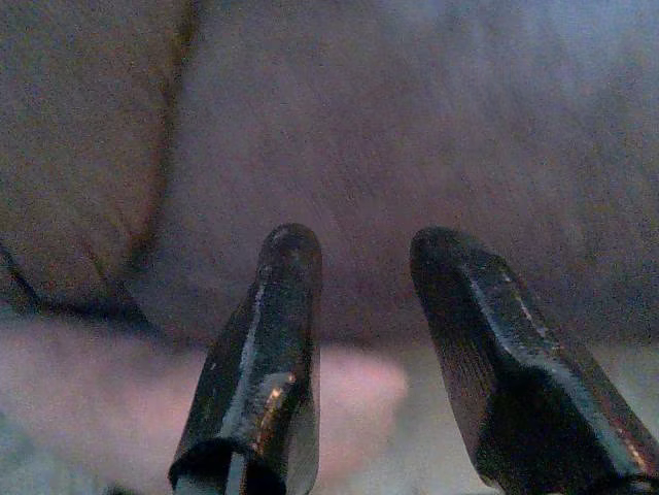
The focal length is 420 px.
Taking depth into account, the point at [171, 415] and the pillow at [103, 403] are 70 mm apart.
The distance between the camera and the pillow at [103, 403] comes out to 397 mm.
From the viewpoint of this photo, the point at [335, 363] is 367 mm away.
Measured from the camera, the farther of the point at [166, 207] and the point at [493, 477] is the point at [166, 207].
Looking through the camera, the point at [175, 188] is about 293 mm away.
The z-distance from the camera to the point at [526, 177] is 275 mm.
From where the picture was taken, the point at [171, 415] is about 388 mm away.
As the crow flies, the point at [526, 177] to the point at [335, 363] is 217 mm.
